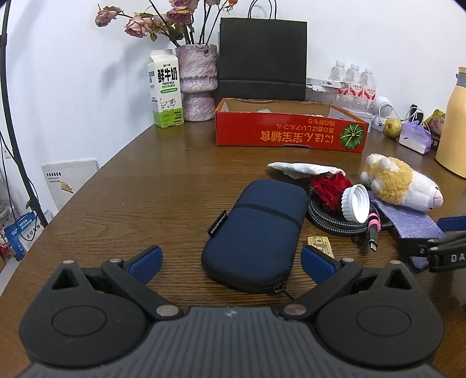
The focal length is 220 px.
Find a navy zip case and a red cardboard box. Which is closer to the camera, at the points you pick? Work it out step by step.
Navy zip case: pixel (248, 253), depth ≈ 15.6 cm
Red cardboard box: pixel (334, 129), depth ≈ 39.5 cm
Comparison: 15.6 < 39.5
Closer to the camera: navy zip case
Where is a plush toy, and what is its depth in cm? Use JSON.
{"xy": [393, 181], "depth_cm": 21.5}
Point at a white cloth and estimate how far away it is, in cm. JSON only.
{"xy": [293, 169], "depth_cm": 27.5}
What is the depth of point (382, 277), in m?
0.070
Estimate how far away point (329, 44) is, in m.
0.569
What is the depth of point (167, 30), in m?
0.478
